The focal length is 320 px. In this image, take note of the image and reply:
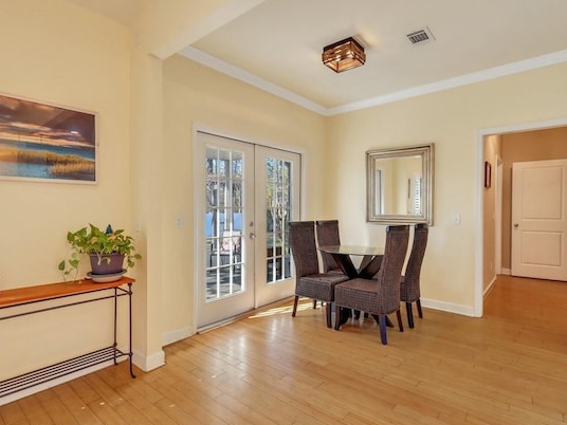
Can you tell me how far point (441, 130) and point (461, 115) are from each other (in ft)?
0.82

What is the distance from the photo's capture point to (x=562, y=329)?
3.36 m

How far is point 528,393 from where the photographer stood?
2219 millimetres

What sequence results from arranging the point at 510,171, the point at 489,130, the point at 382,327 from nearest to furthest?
1. the point at 382,327
2. the point at 489,130
3. the point at 510,171

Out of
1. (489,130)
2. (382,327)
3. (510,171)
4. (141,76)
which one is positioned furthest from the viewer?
(510,171)

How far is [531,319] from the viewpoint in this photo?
3638 millimetres

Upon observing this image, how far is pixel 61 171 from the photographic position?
2.20m

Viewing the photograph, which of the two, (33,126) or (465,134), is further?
(465,134)

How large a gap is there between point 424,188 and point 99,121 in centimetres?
356

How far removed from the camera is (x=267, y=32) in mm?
2690

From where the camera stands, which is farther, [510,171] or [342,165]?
[510,171]

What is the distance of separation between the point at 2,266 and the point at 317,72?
3.27 meters

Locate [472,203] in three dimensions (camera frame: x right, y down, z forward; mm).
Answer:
(2099, -103, 3709)

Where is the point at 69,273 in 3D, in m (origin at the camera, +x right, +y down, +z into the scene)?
(-1.55, 0.44, 2.26)

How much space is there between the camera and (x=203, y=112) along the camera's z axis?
3125 mm

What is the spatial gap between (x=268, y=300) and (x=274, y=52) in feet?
9.19

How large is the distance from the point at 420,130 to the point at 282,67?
1895mm

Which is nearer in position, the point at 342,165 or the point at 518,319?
the point at 518,319

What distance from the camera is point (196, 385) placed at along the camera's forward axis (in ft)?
7.24

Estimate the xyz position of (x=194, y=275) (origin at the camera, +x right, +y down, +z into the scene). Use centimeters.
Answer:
(-87, 61, 308)

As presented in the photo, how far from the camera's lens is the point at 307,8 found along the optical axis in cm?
239

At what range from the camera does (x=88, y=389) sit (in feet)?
7.00

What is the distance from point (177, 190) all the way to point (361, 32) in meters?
2.10
